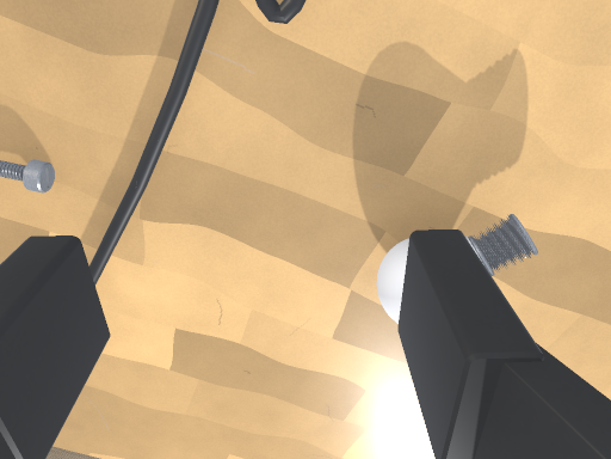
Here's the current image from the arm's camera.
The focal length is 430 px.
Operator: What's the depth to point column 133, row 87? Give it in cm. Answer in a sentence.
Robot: The estimated depth of point column 133, row 87 from the camera is 14.6 cm.
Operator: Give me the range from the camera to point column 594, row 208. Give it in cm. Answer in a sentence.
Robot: Point column 594, row 208 lies at roughly 16.4 cm from the camera.
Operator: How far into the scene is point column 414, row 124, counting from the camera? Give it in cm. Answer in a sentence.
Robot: The z-distance from the camera to point column 414, row 124 is 15.0 cm.
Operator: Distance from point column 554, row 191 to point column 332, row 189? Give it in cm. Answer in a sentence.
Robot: Point column 332, row 189 and point column 554, row 191 are 8.3 cm apart.
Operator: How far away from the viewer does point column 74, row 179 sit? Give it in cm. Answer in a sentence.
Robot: Point column 74, row 179 sits 16.4 cm from the camera.
